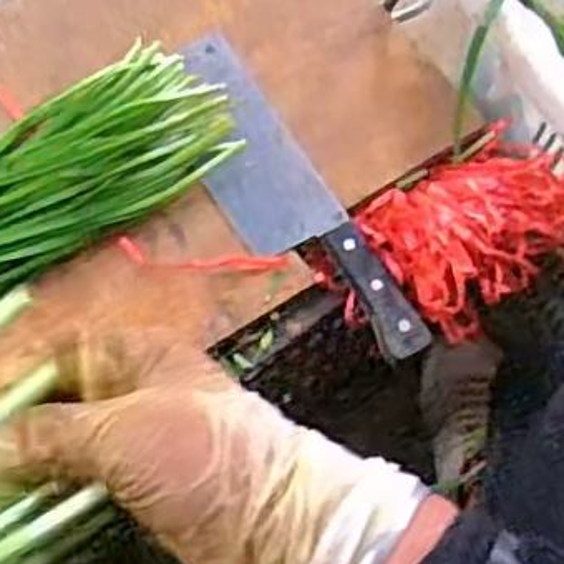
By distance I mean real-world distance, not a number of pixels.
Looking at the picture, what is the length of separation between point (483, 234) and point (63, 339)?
371 mm

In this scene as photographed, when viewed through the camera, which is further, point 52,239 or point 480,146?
point 480,146

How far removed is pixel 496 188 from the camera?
0.644m

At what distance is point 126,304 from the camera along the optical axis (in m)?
0.611

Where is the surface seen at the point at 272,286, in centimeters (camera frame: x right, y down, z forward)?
(-0.6, 0.3, 62.3)

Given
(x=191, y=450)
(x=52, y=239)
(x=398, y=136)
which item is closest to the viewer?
(x=191, y=450)

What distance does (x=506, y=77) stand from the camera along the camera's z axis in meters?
0.668

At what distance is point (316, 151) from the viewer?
66.1 centimetres

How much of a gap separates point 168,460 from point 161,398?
2.2 cm

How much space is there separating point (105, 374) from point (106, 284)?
284 millimetres

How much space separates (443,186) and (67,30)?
0.930 feet

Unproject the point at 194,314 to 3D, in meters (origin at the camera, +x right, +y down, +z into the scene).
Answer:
(-0.055, 0.020, 0.615)

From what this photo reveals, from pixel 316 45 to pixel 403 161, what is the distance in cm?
10.6

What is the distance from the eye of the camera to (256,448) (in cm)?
31.9

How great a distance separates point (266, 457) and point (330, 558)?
3.8 cm

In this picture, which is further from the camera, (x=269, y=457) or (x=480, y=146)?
(x=480, y=146)

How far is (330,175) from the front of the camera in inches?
25.90

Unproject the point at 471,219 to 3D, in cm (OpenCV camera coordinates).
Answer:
(12.4, -4.1, 64.6)

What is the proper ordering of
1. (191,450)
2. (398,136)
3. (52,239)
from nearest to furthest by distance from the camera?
1. (191,450)
2. (52,239)
3. (398,136)

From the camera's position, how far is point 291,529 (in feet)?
1.020

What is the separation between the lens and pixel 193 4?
0.704 metres

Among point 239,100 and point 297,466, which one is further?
point 239,100

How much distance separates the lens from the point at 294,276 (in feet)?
2.052
